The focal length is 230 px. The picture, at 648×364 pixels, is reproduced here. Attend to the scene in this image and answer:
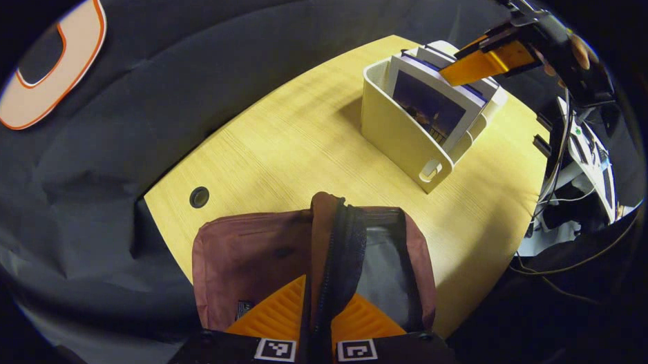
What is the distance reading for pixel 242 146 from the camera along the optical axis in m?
0.513

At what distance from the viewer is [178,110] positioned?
362 millimetres

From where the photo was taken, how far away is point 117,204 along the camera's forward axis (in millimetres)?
368

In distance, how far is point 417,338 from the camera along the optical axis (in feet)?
0.204

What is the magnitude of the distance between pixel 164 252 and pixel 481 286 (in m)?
0.785

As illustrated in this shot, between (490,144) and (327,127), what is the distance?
46.7cm

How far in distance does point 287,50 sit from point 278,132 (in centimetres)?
24.1

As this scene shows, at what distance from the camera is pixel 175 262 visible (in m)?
0.462

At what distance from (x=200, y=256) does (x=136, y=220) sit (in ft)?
0.951

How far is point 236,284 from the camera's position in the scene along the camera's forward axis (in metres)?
0.316

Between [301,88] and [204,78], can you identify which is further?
[301,88]

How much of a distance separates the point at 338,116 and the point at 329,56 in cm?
26.7

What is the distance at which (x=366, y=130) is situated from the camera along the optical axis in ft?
1.551

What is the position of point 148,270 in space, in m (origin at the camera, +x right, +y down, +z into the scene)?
(-0.448, 0.254, 0.390)

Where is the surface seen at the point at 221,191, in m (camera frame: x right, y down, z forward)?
(-0.232, 0.023, 0.464)

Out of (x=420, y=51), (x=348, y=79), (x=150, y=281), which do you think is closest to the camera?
(x=420, y=51)

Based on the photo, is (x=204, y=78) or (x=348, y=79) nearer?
(x=204, y=78)

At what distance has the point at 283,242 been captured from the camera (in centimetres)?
35.6

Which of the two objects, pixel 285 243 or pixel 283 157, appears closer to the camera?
pixel 285 243

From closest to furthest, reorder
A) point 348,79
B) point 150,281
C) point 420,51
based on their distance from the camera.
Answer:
point 420,51 < point 150,281 < point 348,79

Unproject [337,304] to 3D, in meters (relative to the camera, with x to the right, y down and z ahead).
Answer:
(0.009, 0.075, 0.102)

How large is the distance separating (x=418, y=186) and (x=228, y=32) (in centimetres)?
51.8

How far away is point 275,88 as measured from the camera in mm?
561
